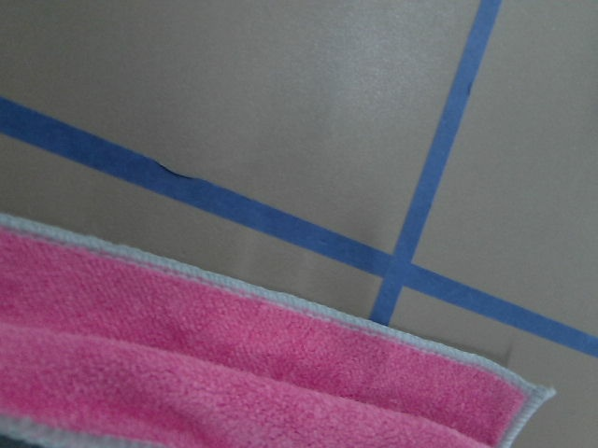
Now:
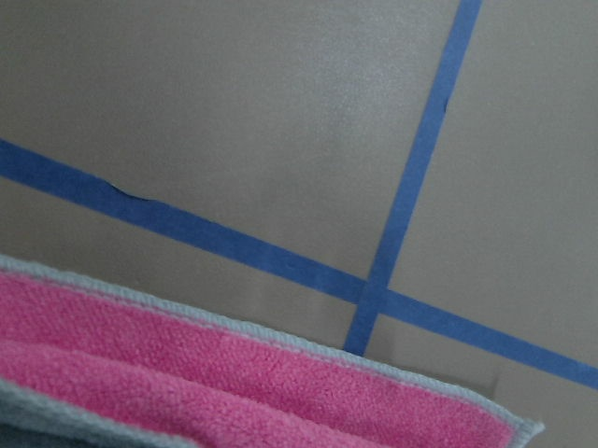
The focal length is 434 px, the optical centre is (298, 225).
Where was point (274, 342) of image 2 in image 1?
[307, 311]
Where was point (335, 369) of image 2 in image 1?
[363, 337]
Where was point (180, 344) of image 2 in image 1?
[222, 312]
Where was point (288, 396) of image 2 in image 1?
[319, 361]
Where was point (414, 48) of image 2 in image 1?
[441, 32]
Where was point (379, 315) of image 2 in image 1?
[403, 287]
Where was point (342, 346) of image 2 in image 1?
[369, 316]
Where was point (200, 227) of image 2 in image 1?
[240, 204]
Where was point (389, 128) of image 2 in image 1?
[415, 110]
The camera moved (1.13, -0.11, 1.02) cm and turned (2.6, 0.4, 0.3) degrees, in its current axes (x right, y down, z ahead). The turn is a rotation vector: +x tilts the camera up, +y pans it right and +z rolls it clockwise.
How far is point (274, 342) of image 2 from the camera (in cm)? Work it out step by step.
Match in image 1: (307, 311)
Lens distortion: small
Corrected for the turn = (307, 311) rotated by (-2.6, -0.4, -0.3) degrees = (305, 332)
Shift in x = 305 - 274 = 31 px
Pixels from centre = 305 - 298 = 7 px
Depth = (focal length × move right - pixels from centre × move ahead) / shift = (434 × 1.13 - 7 × 1.02) / 31 = (490.42 - 7.14) / 31 = 483.28 / 31 = 15.6 cm
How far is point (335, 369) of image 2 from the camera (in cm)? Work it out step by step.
Match in image 1: (363, 337)
Lens distortion: small
Corrected for the turn = (363, 337) rotated by (-2.6, -0.4, -0.3) degrees = (361, 358)
Shift in x = 361 - 335 = 26 px
Pixels from centre = 361 - 298 = 63 px
Depth = (focal length × move right - pixels from centre × move ahead) / shift = (434 × 1.13 - 63 × 1.02) / 26 = (490.42 - 64.26) / 26 = 426.16 / 26 = 16.4 cm
